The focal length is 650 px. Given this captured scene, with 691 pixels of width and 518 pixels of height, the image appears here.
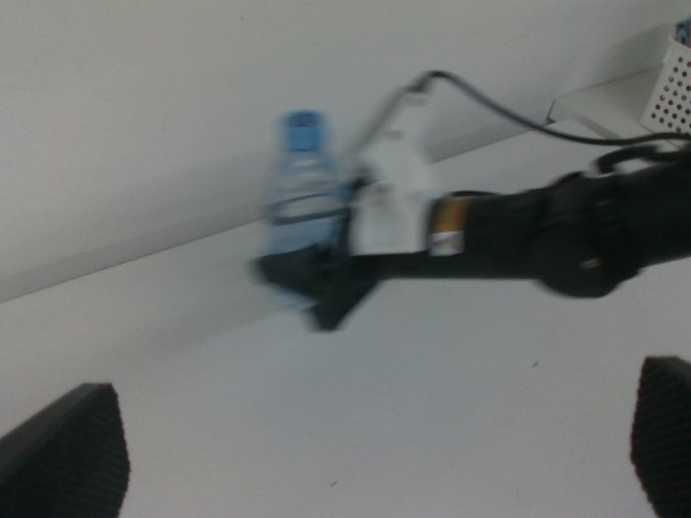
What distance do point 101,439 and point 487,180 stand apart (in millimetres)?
743

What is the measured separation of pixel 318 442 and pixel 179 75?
0.363m

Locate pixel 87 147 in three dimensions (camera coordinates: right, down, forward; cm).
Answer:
(-24.1, -10.4, 61.3)

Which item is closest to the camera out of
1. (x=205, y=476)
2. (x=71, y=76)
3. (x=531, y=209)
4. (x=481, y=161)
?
(x=531, y=209)

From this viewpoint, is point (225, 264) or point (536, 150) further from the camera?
point (536, 150)

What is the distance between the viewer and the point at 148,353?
0.584 meters

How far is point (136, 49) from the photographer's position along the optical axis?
582 mm

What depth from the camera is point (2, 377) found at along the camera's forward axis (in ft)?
1.781

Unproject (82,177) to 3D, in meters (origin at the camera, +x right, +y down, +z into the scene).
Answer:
(-0.252, -0.078, 0.630)

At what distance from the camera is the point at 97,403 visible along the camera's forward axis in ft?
0.366

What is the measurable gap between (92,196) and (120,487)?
0.579 metres

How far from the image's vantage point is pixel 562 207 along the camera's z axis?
14.46 inches

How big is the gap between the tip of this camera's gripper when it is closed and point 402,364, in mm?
485

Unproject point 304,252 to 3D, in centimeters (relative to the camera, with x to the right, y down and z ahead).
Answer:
(-2.8, -0.4, 45.1)

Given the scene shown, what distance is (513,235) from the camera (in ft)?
1.257

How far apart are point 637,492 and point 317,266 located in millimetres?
329

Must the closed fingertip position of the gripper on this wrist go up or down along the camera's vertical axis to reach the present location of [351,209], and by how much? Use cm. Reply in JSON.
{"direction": "up", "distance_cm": 6.4}

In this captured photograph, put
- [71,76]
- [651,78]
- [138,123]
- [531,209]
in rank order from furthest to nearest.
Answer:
[651,78] → [138,123] → [71,76] → [531,209]

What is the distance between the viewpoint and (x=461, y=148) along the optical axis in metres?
0.976

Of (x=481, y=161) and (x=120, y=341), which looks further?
(x=481, y=161)

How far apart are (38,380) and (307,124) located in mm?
312

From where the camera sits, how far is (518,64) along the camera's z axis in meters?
0.937

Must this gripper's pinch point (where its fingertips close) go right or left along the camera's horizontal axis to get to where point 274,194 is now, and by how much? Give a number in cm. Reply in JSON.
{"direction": "left", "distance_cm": 5.7}

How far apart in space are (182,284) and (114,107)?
0.584ft

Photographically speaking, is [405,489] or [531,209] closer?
[531,209]

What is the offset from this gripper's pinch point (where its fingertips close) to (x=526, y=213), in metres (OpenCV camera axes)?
(0.101, -0.058, 0.262)

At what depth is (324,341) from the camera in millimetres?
609
